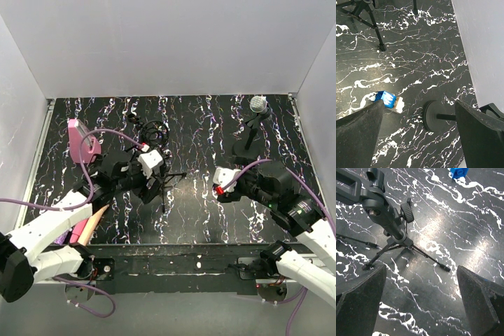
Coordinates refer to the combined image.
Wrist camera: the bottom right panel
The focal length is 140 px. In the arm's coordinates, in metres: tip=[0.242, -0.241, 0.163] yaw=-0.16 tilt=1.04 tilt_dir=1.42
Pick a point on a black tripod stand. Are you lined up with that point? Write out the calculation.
Black tripod stand: at (388, 219)
Where the gripper would land if lowered straight down: (423, 272)
Gap right in the picture ≈ -0.032 m
Gap up in the picture ≈ 0.046 m
Picture right, in the arm's axes = (cos(yaw), sin(yaw)) = (cos(-0.16), sin(-0.16)) = (0.987, -0.159)
Picture up, in the arm's axes = (-sin(yaw), cos(yaw)) = (0.159, 0.987)
Move = gap right × picture right + gap up × picture up = -0.032 × (0.987, -0.159) + 0.046 × (0.159, 0.987) = (-0.024, 0.050) m
Target = tip + move = (0.242, -0.241) + (-0.024, 0.050) = (0.218, -0.191) m
Length of the move = √((-0.024)² + 0.050²) = 0.055 m
Lined up (within 0.02 m)? 0.055 ≥ 0.02, so no
